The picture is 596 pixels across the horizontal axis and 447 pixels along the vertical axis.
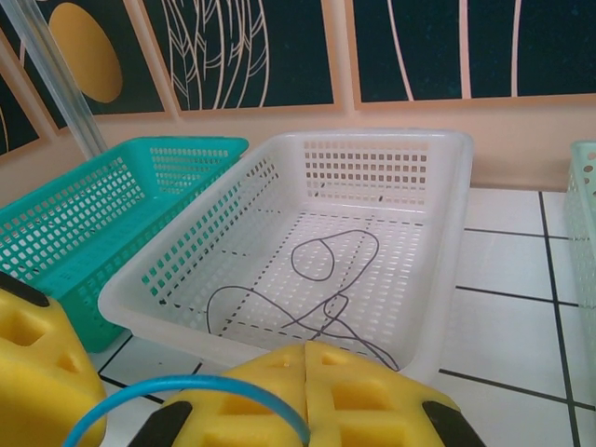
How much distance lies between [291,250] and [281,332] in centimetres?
12.9

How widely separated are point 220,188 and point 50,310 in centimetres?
32.3

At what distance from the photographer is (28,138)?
0.727 meters

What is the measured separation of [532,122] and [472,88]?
0.088m

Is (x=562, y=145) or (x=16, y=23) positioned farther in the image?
(x=16, y=23)

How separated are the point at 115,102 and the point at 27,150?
7.65 inches

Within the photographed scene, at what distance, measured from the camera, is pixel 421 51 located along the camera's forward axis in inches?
18.68

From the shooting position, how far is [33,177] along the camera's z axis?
0.742 metres

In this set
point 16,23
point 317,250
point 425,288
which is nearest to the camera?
point 425,288

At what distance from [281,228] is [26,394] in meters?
0.424

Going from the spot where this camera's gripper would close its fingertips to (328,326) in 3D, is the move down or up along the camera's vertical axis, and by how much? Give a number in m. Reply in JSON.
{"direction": "down", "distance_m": 0.061}

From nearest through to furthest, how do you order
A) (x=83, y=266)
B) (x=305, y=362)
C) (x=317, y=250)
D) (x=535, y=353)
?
(x=305, y=362) → (x=535, y=353) → (x=317, y=250) → (x=83, y=266)

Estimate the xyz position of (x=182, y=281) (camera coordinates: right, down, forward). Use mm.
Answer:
(-115, 54, 364)

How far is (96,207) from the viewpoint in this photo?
0.572 metres

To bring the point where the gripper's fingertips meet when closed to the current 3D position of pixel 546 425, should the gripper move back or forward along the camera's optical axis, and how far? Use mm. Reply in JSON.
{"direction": "forward", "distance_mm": 164}

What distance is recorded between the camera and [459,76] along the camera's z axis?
473mm

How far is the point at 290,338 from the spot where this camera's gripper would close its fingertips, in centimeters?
26.8

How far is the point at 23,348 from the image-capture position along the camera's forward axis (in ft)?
0.271

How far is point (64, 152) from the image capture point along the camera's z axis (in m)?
0.794

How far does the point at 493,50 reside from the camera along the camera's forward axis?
0.443 meters

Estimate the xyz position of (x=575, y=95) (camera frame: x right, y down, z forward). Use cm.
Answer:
(33.2, -15.8, 43.5)

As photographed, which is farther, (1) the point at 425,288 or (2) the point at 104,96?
(2) the point at 104,96

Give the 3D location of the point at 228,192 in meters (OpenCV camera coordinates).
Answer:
(-0.080, -0.041, 0.428)

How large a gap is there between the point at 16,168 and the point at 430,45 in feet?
2.527

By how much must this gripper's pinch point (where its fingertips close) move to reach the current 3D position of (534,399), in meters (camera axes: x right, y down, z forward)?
(0.174, 0.094, 0.179)

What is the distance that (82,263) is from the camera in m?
0.524

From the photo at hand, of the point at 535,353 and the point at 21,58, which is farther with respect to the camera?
the point at 21,58
